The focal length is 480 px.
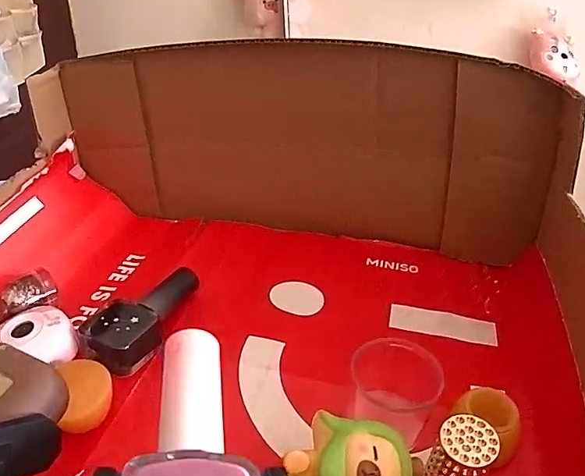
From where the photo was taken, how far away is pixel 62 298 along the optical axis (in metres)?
0.278

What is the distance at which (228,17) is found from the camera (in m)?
1.297

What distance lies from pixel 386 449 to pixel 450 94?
0.215 m

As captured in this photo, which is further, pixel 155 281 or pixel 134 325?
pixel 155 281

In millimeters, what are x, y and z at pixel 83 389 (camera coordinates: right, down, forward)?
(-92, 65, 188)

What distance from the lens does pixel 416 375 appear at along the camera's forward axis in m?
0.230

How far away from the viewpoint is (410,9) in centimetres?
118.7

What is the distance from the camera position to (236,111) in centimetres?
31.8

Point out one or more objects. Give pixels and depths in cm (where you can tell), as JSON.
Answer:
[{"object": "gold studded cylinder", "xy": [461, 459], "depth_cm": 15.4}, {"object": "orange disc", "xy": [84, 394], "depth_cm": 18.5}, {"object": "clear cup", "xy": [396, 385]}]

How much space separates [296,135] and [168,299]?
0.140 meters

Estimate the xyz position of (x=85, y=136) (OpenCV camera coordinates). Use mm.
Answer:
(-158, -87, 352)

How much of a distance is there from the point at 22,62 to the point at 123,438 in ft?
4.233

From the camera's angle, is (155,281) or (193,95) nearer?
(155,281)

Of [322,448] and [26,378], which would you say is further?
[322,448]

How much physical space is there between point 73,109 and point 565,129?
0.345 m

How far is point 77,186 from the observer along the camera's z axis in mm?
353

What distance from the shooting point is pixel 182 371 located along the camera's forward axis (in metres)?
0.128

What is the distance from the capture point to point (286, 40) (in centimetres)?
28.6
